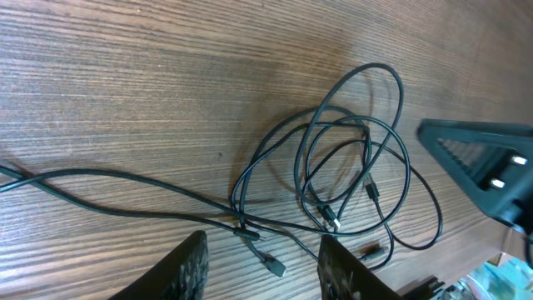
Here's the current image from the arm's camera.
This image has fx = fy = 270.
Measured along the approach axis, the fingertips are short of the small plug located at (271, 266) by 11.8 centimeters.
